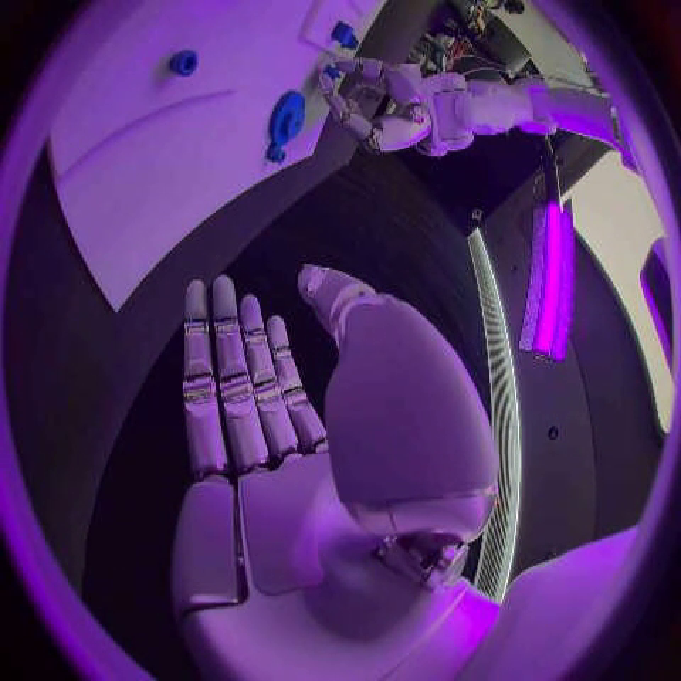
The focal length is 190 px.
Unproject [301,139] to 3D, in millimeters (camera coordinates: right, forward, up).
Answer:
(-58, 248, 263)

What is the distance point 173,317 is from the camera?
203mm

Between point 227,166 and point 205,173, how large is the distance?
3.3 centimetres

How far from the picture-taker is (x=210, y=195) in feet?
0.503

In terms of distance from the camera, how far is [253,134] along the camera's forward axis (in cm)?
15.1

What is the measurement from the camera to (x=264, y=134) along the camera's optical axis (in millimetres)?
166

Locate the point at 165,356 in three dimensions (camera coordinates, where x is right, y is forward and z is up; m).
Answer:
(-0.247, 0.209, -0.021)

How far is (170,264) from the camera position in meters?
0.157

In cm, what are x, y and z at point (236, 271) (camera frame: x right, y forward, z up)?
(-18.7, 32.0, 10.0)

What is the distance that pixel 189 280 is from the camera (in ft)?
0.676

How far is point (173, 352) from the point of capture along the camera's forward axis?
222 millimetres

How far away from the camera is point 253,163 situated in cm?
18.6

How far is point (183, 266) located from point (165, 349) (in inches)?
4.26

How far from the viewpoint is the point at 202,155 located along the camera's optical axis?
0.363 ft
